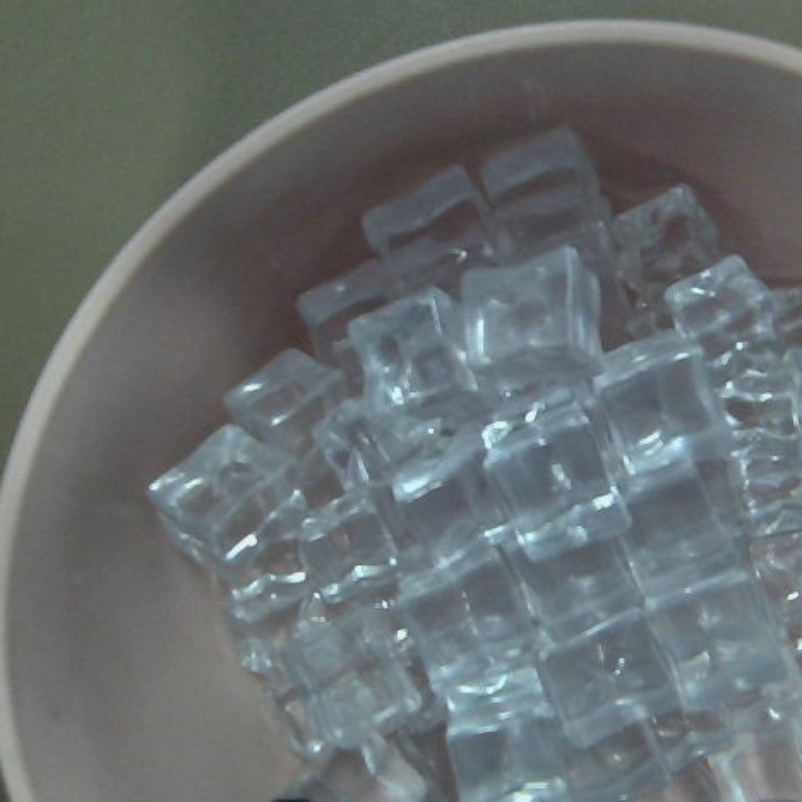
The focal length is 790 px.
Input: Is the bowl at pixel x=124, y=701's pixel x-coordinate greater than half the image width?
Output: no
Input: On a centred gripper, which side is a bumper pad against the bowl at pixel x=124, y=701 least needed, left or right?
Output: right
